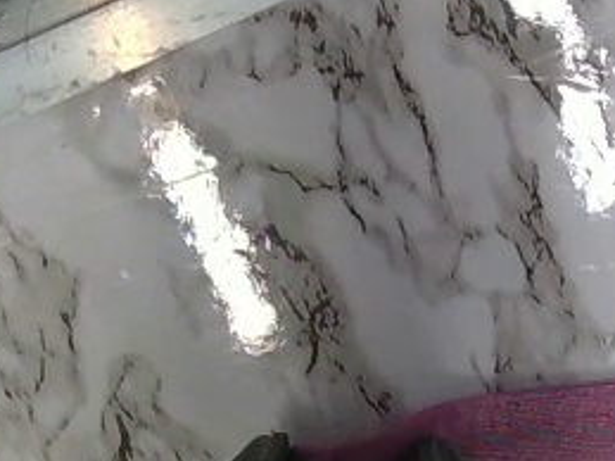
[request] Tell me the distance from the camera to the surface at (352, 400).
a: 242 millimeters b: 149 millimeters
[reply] b: 149 millimeters
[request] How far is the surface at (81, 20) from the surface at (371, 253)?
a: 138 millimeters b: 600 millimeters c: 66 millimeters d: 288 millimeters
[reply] c: 66 millimeters
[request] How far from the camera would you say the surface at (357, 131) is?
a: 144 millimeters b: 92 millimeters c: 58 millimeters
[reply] a: 144 millimeters
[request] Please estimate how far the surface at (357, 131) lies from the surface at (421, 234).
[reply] 18 millimeters
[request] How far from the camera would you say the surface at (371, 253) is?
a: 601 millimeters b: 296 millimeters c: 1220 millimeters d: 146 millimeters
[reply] d: 146 millimeters
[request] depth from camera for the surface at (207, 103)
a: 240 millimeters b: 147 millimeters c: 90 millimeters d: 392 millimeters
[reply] b: 147 millimeters
